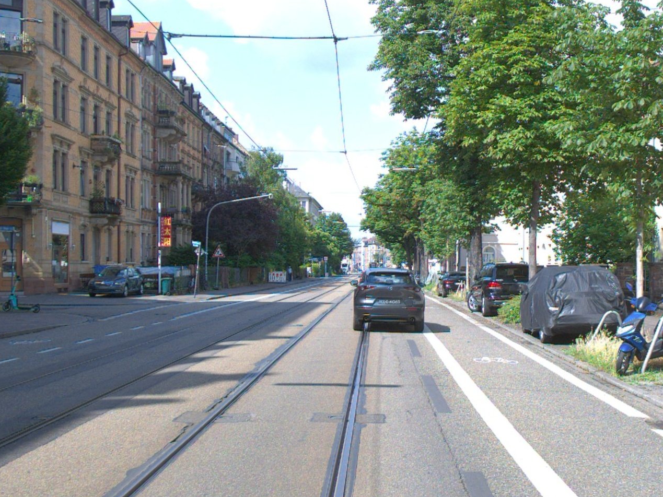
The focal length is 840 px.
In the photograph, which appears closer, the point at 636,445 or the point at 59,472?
the point at 59,472

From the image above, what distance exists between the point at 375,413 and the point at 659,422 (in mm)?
3180

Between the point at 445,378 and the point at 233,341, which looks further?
the point at 233,341

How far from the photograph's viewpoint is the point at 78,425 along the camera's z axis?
334 inches

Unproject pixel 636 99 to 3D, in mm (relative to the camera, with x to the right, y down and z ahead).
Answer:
(5236, -2452, 14210)

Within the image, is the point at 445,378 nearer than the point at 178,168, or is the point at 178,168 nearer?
the point at 445,378

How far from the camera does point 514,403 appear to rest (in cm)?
989

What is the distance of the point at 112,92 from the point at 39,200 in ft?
48.4

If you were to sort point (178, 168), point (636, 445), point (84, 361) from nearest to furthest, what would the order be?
1. point (636, 445)
2. point (84, 361)
3. point (178, 168)

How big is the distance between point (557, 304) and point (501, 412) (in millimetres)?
9545

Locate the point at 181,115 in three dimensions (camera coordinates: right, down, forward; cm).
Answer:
(-1322, -1121, 7639)

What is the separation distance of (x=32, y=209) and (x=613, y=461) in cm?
4088

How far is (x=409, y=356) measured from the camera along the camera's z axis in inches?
583

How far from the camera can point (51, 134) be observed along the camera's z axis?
151ft

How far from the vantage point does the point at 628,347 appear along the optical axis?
13.0 metres

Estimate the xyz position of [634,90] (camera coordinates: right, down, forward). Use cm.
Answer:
(527, -263, 1440)

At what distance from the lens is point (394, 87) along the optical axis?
118 feet

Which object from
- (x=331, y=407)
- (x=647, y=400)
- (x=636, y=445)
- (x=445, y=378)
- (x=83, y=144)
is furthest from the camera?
(x=83, y=144)

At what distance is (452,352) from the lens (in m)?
15.7

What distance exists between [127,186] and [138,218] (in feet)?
9.39

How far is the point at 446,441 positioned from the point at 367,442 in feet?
2.41

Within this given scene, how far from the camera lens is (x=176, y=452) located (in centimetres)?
718

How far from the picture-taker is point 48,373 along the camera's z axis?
41.8 feet
